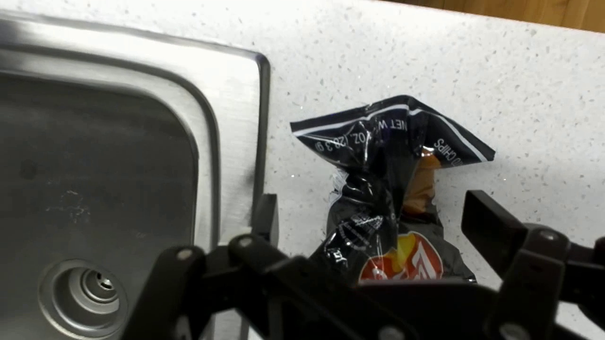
| depth to point column 319, row 295 (millimetres) | 82 |
| depth of point column 564, row 189 (millimetres) | 250 |
| closest to lens, point column 172, row 309 or point column 84, row 87 | point column 172, row 309 |
| foreground pick, point column 125, row 257 vs point column 315, row 36 | point column 315, row 36 |
| distance camera to point column 566, row 45 (millimetres) | 225 |
| point column 172, row 309 ↔ point column 319, row 295 distance (millimetres) | 36 |
| 3D dist point column 125, row 257 to point column 564, row 189 (millimetres) | 452 |
| Euclidean distance point column 84, row 87 to point column 566, row 45 (millimetres) | 335 |
